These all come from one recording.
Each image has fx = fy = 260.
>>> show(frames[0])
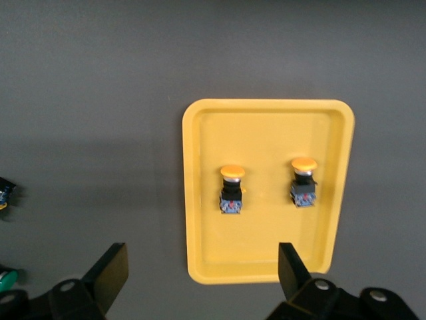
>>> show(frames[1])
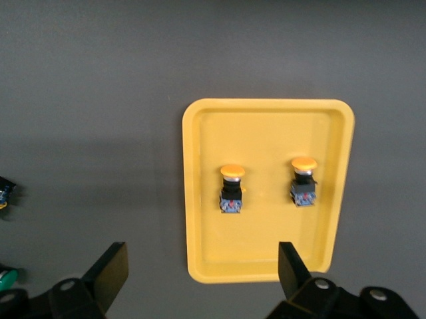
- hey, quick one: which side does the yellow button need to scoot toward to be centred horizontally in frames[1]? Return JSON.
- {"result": "left"}
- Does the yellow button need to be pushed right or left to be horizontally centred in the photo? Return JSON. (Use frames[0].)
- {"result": "left"}
